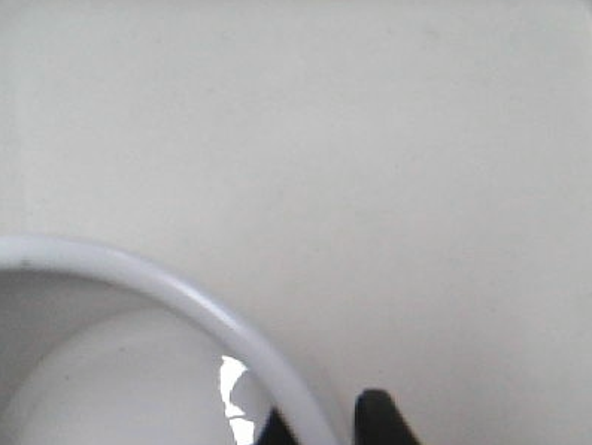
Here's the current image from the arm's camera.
Pick the nearer of point (366, 403) and point (190, 114). Point (366, 403)
How far does point (257, 175) lie from the point of view of this shot? About 0.227 meters
What's the distance from my viewpoint to point (363, 102)? About 0.237 meters
Please report the distance between the lens and point (513, 220). About 0.239 meters
What depth would a depth sensor at the camera report for point (512, 345)? About 0.232 meters
